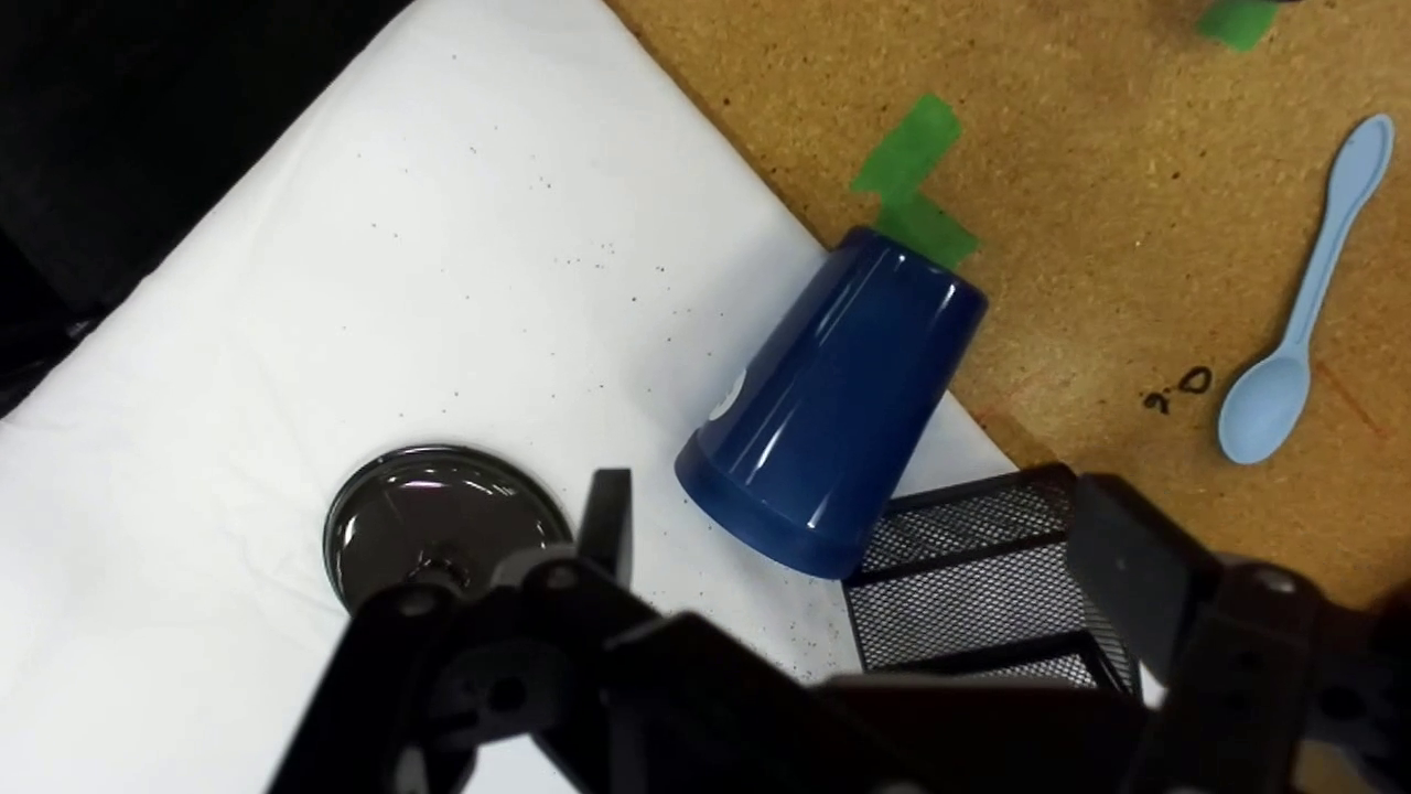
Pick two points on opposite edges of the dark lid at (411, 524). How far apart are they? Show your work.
Physical size: about 11.0 cm
Endpoints: (322, 537), (558, 505)
Size in pixels = sqrt((558 - 322)^2 + (537 - 505)^2) = 238 px
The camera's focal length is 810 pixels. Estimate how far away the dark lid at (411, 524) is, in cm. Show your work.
Depth = focal length * physical size / size in pixels = 810 * 11.0 / 238 = 37.4 cm
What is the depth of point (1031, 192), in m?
0.33
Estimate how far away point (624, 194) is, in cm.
33.1
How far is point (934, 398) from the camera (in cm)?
29.9
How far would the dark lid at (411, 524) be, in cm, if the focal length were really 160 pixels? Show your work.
Depth = focal length * physical size / size in pixels = 160 * 11.0 / 238 = 7.4 cm
